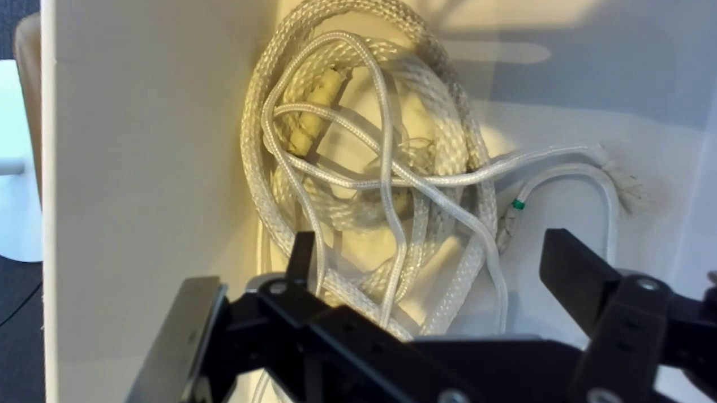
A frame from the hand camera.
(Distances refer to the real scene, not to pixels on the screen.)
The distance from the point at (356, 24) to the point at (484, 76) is 87mm.
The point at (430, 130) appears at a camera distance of 260mm.
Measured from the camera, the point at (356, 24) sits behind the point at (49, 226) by 78mm.
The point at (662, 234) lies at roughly 245mm from the camera.
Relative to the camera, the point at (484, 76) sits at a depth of 256mm.
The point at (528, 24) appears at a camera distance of 245mm.
